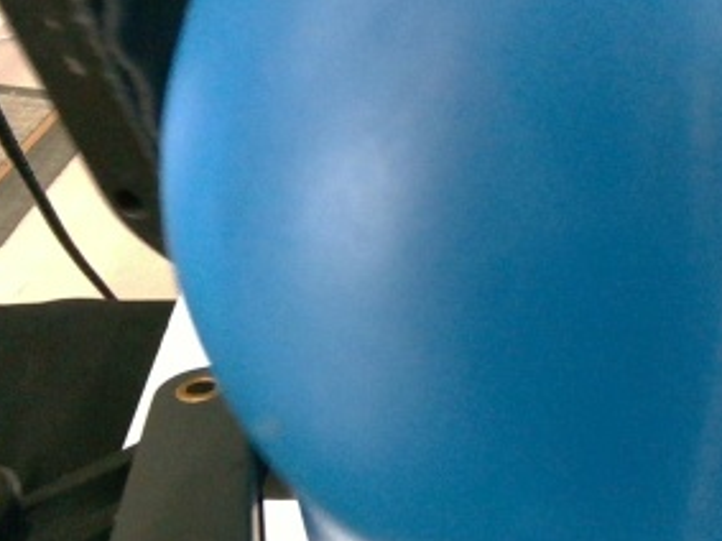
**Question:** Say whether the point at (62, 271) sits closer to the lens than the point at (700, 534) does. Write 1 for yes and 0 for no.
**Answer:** 0

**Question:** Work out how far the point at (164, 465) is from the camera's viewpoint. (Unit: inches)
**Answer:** 2.9 inches

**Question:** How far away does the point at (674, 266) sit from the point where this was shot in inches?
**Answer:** 1.8 inches

